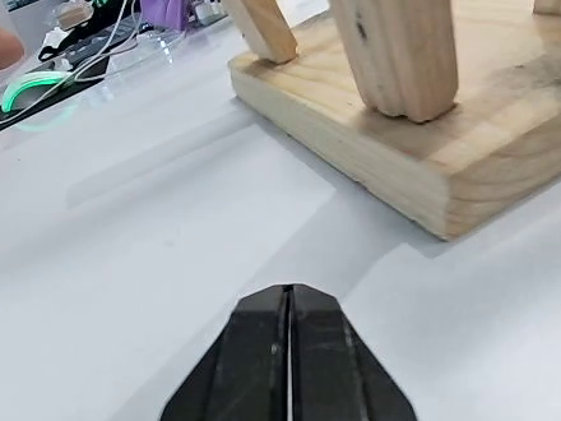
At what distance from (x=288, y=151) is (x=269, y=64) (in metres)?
0.084

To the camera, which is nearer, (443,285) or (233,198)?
(443,285)

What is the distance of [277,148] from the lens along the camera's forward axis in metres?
0.222

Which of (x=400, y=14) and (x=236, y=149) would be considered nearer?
(x=400, y=14)

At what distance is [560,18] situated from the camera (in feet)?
0.583

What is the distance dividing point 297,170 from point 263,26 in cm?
10.4

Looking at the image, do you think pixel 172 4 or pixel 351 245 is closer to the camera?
pixel 351 245

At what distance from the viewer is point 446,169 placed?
0.116 meters

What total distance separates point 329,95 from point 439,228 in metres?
0.095

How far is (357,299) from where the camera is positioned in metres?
0.118

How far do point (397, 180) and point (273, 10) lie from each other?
0.158 m

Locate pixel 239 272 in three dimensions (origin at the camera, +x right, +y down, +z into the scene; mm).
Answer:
(-16, 24, 145)

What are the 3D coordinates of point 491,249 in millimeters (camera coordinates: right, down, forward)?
(64, 12, 117)

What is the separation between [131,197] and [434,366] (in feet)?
0.646

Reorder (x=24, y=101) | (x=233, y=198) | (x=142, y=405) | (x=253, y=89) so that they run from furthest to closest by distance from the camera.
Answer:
(x=24, y=101) > (x=253, y=89) > (x=233, y=198) > (x=142, y=405)

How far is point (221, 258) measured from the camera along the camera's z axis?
15.6 cm

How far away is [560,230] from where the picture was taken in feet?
0.378

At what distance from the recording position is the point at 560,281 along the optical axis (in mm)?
101

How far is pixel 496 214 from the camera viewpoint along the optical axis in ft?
0.418

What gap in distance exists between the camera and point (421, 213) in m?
0.131

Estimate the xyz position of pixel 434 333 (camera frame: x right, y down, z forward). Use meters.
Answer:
(0.042, 0.033, 0.100)

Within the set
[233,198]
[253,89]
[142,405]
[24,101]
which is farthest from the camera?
[24,101]

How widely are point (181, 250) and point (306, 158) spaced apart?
78 millimetres
